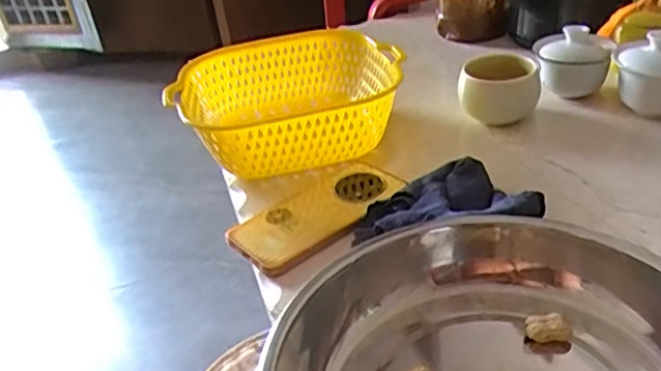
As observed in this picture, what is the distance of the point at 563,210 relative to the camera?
1.731ft

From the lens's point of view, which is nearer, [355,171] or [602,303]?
[602,303]

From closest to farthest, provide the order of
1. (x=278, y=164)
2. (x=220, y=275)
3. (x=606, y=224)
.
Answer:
1. (x=606, y=224)
2. (x=278, y=164)
3. (x=220, y=275)

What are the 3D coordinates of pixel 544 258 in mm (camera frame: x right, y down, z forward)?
(130, 44, 382)

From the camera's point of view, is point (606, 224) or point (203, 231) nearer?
point (606, 224)

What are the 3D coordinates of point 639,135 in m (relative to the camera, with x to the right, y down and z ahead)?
(0.314, -0.051, 0.638)

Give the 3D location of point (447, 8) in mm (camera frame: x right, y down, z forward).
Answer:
(168, -255, 905)

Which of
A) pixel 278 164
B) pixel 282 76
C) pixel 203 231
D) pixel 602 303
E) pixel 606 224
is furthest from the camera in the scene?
pixel 203 231

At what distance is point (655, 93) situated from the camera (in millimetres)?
637

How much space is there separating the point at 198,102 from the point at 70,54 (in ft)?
5.142

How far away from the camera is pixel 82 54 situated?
2.031m

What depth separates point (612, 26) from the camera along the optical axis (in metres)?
0.726

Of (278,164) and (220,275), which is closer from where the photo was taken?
(278,164)

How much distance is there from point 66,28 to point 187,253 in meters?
1.271

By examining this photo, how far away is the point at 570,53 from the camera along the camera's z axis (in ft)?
2.283

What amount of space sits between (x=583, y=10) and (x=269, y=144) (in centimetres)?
47.4

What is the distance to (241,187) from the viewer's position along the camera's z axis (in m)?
0.628

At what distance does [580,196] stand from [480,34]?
15.76 inches

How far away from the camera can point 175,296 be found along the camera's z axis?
3.972 feet

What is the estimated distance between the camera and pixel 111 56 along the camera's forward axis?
7.036ft

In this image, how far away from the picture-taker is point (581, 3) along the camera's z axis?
0.800 meters

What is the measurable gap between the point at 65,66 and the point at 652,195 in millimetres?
1939

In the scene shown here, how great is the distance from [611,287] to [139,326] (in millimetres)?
979
